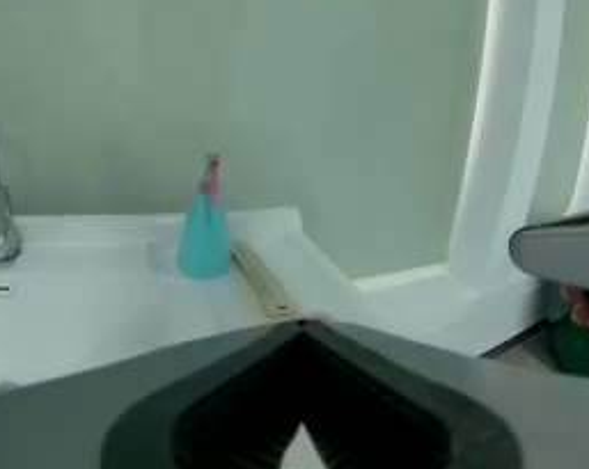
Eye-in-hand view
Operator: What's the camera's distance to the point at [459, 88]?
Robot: 38.7 inches.
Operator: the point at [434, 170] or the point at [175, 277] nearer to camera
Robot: The point at [175, 277].
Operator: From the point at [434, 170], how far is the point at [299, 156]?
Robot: 19.7 inches.
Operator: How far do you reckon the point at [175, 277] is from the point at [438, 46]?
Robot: 37.4 inches.
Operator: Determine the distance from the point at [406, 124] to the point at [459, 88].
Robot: 9.9 inches.
